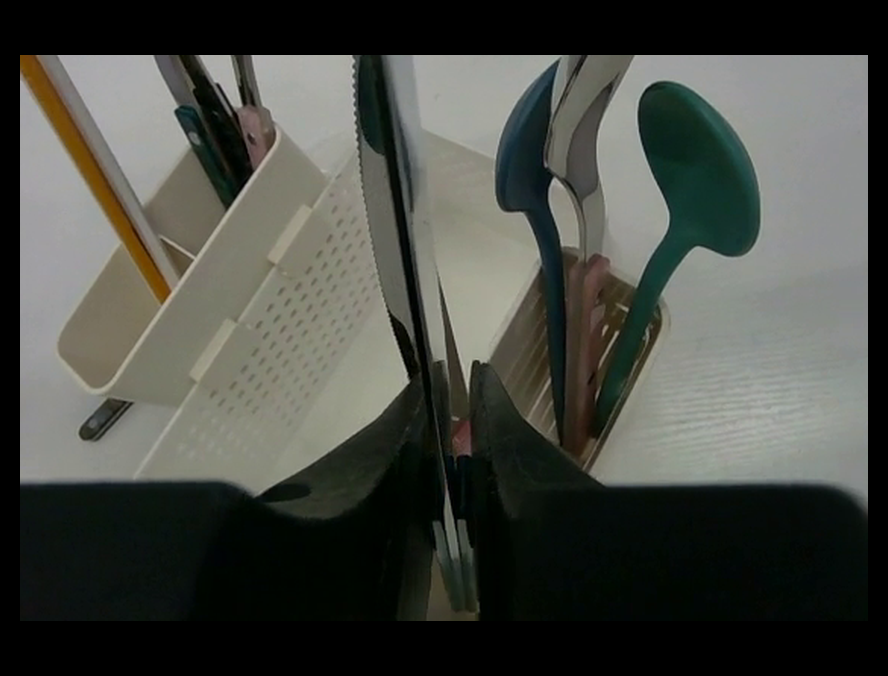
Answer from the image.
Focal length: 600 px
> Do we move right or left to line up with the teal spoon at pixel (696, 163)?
Right
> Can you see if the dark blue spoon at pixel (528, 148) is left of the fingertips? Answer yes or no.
No
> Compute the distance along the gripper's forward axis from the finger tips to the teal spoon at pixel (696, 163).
2.8 centimeters
